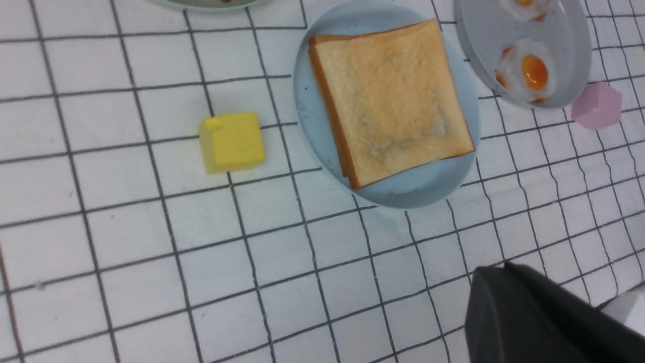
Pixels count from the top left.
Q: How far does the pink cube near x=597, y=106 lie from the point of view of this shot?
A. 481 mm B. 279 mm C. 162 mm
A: A
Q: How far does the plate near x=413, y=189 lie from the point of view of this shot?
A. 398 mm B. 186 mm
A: A
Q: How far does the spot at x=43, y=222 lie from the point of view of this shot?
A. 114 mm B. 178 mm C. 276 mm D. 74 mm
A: C
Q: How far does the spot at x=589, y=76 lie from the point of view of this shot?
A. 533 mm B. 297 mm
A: A
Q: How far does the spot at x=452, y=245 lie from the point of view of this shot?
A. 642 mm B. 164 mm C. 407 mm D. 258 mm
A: C
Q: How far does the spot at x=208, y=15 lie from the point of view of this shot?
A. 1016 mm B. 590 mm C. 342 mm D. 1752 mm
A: C
